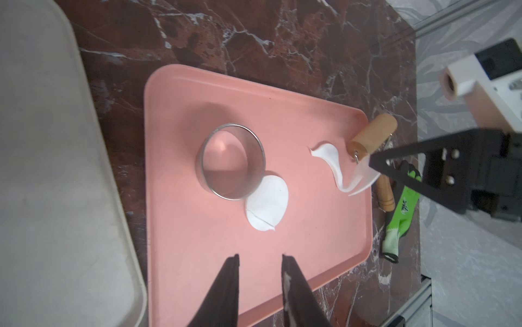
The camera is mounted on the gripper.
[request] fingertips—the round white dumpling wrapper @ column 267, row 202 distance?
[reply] 14.0 cm
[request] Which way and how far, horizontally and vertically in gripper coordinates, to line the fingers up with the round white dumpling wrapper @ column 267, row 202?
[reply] 1.0 cm right; 6.1 cm down
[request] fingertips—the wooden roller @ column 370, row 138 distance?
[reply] 30.4 cm
